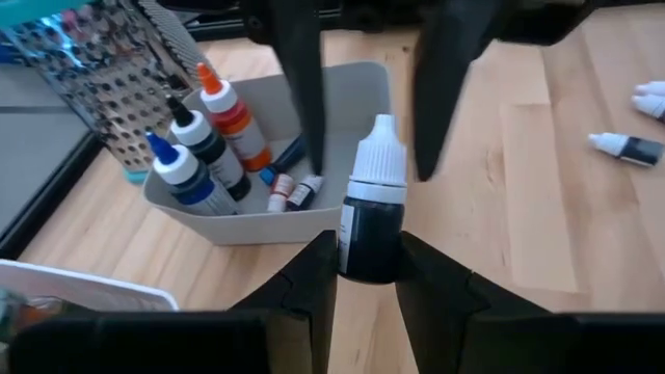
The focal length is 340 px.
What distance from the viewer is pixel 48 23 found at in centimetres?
25.9

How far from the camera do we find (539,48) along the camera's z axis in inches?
14.99

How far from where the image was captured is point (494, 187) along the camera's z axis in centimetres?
29.0

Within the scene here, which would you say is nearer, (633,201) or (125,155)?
(633,201)

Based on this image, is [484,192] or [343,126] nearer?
[484,192]

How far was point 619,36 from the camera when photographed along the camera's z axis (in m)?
0.366

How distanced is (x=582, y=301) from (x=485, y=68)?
26.4 cm

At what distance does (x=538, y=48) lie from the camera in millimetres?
381

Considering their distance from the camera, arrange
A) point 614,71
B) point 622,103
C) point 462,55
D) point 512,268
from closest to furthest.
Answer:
point 462,55 < point 512,268 < point 622,103 < point 614,71

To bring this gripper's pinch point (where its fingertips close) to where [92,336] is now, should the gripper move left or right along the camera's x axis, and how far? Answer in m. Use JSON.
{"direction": "left", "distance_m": 0.035}

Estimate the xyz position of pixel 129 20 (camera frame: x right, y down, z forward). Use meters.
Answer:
(-0.169, -0.140, 0.273)

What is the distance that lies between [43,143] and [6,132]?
0.419 metres

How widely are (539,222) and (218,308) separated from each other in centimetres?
26.8

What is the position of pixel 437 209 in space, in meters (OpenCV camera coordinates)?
(0.088, 0.016, 0.289)

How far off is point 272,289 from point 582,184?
30.1 centimetres

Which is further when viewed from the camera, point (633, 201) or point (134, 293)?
point (633, 201)

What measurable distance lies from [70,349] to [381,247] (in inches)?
2.89

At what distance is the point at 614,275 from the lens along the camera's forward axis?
23.1 cm

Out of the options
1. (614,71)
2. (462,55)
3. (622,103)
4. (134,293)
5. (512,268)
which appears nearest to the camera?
(462,55)

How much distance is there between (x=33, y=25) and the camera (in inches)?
10.18

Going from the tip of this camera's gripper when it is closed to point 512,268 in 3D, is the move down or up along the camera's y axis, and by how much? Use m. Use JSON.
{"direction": "down", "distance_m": 0.039}

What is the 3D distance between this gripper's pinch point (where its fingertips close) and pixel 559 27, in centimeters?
13.5

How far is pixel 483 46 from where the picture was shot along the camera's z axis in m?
0.112

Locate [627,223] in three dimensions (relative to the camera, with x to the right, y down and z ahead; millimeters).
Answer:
(219, 25, 250)

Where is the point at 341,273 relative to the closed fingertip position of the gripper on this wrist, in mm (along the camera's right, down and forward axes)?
(-8, 5, -12)

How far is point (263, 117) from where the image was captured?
343 millimetres

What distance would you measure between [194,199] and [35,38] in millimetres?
182
